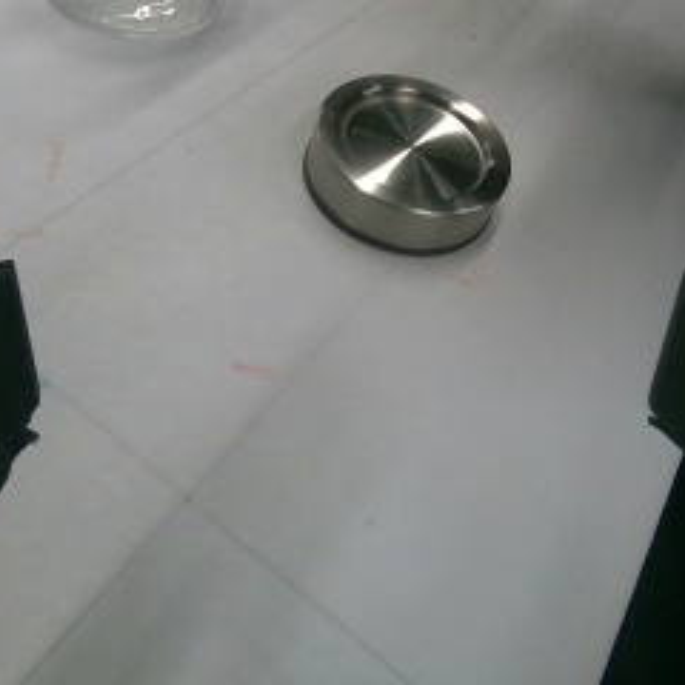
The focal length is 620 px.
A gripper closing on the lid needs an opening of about 7 cm.
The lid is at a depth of 22 cm.
